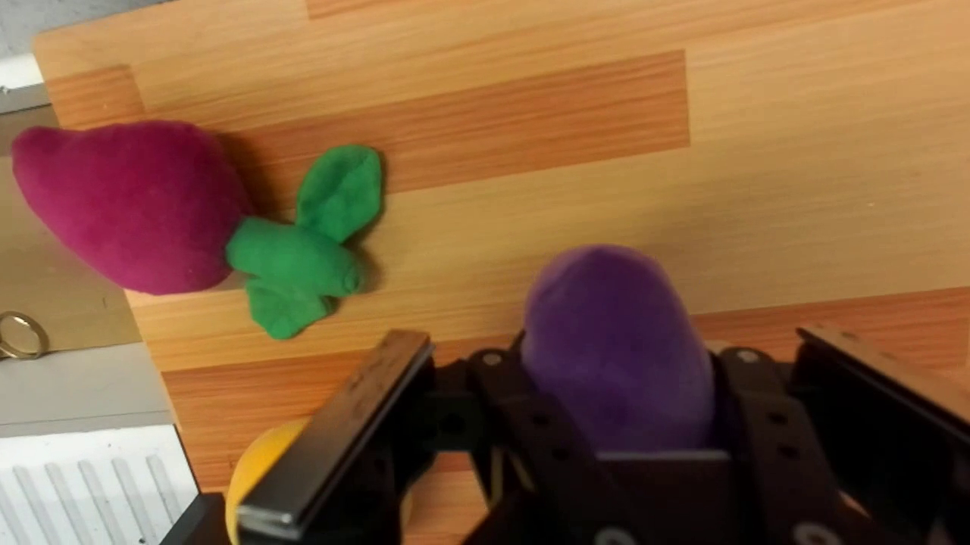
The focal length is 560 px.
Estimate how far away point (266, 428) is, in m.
0.24
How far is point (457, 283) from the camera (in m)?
0.21
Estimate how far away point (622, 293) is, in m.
0.13
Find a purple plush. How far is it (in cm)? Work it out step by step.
Location: (614, 354)
Opposite edges: (523, 355), (702, 343)
Size in pixels = sqrt((702 - 523)^2 + (355 - 343)^2) = 179 px
Actual size ≈ 4.1 cm
Depth = focal length * actual size / size in pixels = 560 * 4.1 / 179 = 12.8 cm
